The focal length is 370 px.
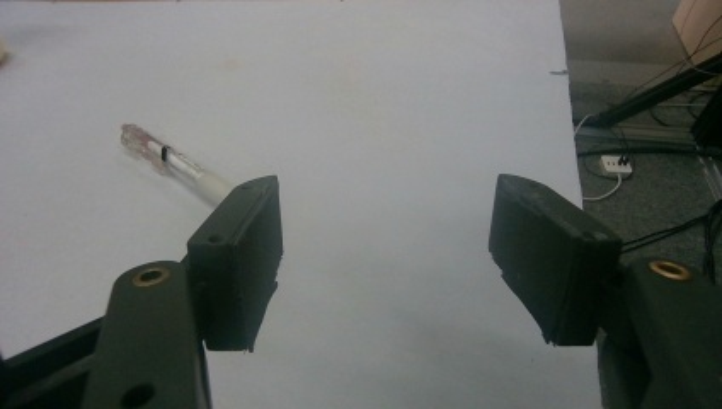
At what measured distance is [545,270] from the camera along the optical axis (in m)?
0.079

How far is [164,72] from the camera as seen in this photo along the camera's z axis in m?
0.304

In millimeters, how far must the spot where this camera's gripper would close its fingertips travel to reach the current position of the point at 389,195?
75

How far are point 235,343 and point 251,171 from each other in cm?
14.5

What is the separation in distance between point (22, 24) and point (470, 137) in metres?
0.533

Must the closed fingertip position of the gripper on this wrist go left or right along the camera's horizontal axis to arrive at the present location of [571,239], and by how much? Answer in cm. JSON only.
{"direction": "right", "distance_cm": 3.2}

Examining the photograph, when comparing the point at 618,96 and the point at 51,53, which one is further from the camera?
the point at 618,96

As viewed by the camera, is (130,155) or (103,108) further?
(103,108)

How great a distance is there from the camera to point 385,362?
0.133 metres

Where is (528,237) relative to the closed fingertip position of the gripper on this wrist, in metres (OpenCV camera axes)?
(0.030, 0.001, -0.028)

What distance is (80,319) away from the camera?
155mm

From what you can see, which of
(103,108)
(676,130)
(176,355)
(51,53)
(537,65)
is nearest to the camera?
(176,355)

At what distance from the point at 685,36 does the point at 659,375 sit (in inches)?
87.23

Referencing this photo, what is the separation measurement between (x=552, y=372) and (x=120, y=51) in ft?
1.364

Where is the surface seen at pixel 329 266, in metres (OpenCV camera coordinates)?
(-0.013, 0.027, 0.161)

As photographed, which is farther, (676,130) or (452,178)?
(676,130)

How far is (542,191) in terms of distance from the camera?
89mm

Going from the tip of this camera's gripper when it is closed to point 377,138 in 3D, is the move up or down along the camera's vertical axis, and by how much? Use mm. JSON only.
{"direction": "up", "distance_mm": 45}

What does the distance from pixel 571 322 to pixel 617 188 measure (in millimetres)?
1308

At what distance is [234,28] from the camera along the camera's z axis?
0.352 meters

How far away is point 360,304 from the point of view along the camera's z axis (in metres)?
0.148

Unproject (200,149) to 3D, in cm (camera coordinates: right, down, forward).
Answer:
(-9.8, -3.4, 22.7)

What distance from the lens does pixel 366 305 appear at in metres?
0.148

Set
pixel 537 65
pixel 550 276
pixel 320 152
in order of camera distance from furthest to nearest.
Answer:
pixel 537 65 → pixel 320 152 → pixel 550 276

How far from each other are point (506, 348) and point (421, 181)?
0.089 meters

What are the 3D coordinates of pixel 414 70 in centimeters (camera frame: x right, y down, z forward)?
(3.9, -9.5, 26.4)

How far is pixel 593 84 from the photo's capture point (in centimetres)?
154.0
